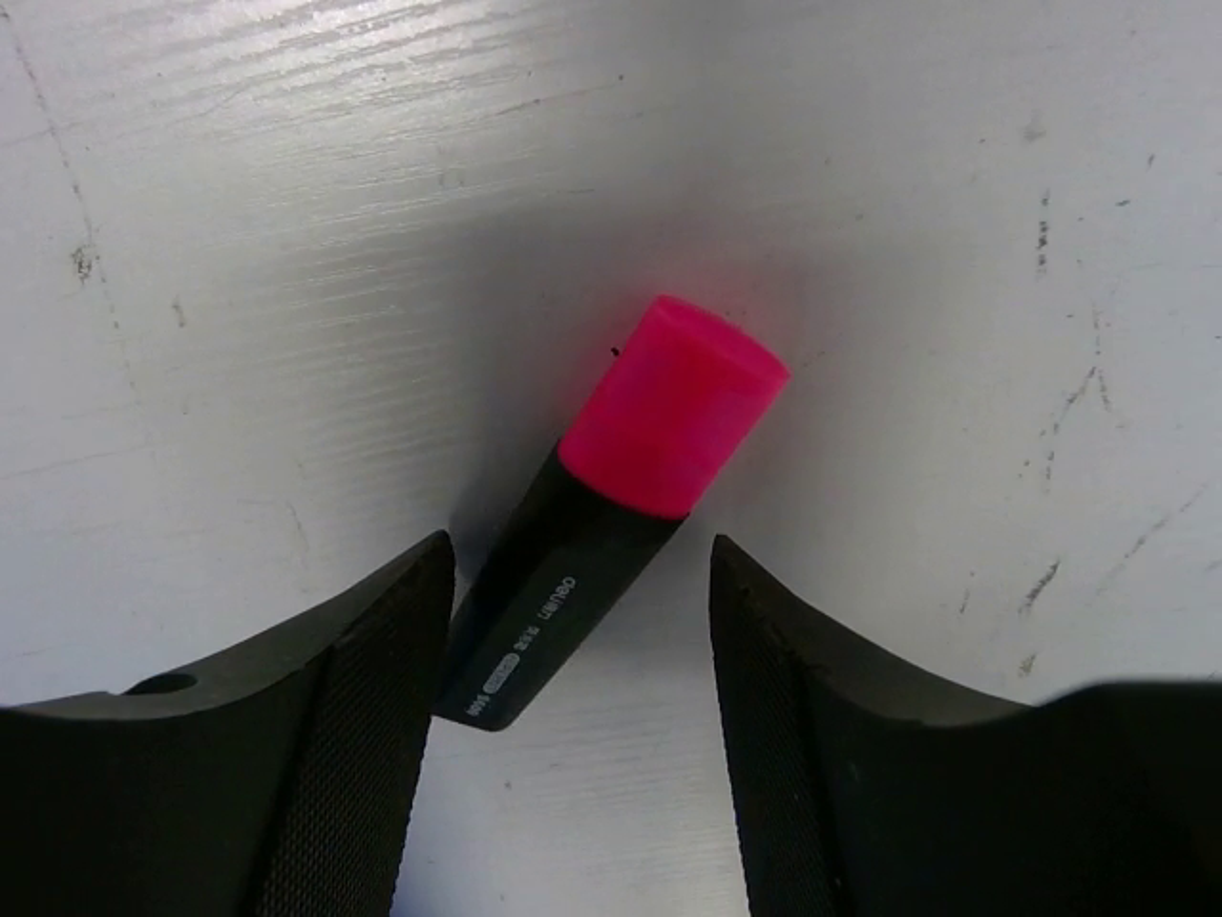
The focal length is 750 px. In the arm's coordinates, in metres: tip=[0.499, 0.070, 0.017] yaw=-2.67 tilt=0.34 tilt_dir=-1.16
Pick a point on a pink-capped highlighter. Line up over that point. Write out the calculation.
Pink-capped highlighter: pixel (621, 490)
Where the gripper would land: (579, 553)
Offset right in the image ≈ 0.008 m
Offset up in the image ≈ 0.024 m
Image right, in the arm's axes = (cos(yaw), sin(yaw)) = (cos(-2.67), sin(-2.67)) = (-0.891, -0.454)
Image up, in the arm's axes = (-sin(yaw), cos(yaw)) = (0.454, -0.891)
Move = offset right × image right + offset up × image up = 0.008 × (-0.891, -0.454) + 0.024 × (0.454, -0.891) = (0.004, -0.025) m
New position = tip + move = (0.499, 0.070) + (0.004, -0.025) = (0.503, 0.045) m
Length of the move = √(0.004² + (-0.025)²) = 0.025 m
Lined up already (within 0.02 m)? 0.025 ≥ 0.02, so no
